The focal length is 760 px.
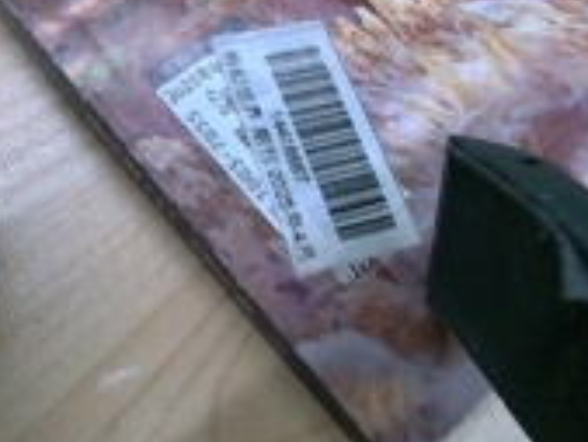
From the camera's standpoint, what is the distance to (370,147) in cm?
11.9

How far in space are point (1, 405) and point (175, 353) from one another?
2.4 centimetres

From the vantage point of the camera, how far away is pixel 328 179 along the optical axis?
0.115m

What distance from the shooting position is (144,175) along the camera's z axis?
0.355ft

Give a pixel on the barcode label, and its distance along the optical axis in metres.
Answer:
(307,151), 0.115 metres

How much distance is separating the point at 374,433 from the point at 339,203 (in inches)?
1.24

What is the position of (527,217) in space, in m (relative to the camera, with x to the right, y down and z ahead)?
(0.022, -0.001, 0.081)

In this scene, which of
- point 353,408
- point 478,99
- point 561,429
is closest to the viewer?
point 561,429

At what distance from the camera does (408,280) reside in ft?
0.372

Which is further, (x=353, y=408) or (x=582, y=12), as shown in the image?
(x=582, y=12)

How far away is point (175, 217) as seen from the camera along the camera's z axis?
10.9cm

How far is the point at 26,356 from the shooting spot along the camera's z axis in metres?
0.099

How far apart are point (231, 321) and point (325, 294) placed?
0.54 inches

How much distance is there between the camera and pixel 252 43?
119 mm

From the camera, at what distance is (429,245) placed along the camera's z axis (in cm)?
11.6

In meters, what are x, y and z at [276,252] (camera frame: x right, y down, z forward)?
(-0.003, 0.004, 0.109)

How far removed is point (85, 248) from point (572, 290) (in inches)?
2.47

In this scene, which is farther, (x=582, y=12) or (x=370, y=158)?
(x=582, y=12)
